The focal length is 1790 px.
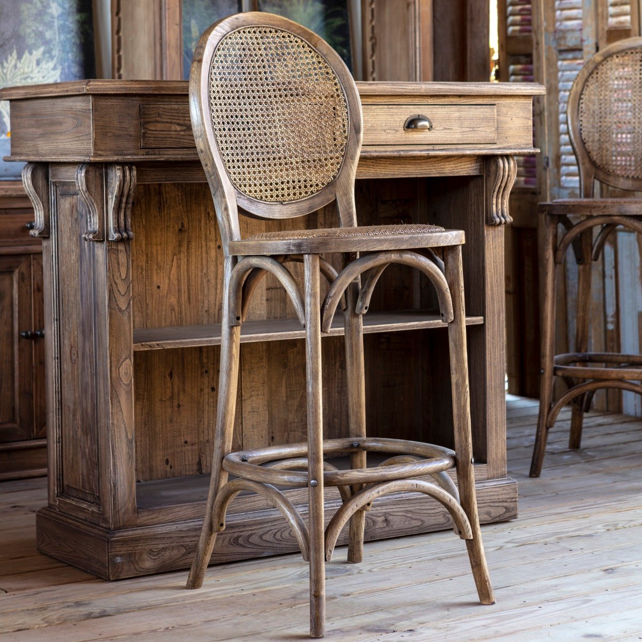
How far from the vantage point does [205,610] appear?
3.59 metres

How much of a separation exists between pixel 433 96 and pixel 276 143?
25.1 inches

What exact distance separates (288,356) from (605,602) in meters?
1.46

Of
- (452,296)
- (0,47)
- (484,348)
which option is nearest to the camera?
(452,296)

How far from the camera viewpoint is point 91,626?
136 inches

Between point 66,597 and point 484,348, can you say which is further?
point 484,348

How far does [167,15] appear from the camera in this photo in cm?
605

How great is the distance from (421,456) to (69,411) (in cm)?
89

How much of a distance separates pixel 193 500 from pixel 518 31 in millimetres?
3853

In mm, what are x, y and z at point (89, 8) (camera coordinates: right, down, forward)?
(-764, -1028, 5891)

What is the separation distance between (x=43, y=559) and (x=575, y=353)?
7.28ft

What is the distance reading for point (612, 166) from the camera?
574cm

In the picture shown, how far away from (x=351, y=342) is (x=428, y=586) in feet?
1.80

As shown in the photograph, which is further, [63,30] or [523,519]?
[63,30]

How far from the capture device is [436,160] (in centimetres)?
450

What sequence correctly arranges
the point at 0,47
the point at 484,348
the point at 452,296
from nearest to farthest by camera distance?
the point at 452,296 < the point at 484,348 < the point at 0,47

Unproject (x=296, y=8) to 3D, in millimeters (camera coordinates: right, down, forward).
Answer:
(-90, -1134, 6497)

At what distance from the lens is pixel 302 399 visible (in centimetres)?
491

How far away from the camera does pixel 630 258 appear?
22.3 ft

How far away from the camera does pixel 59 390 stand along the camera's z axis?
422cm

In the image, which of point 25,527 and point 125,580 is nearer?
point 125,580

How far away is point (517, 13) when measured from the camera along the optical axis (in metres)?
7.49

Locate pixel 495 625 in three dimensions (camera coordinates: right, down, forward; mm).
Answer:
(335, 583, 3426)
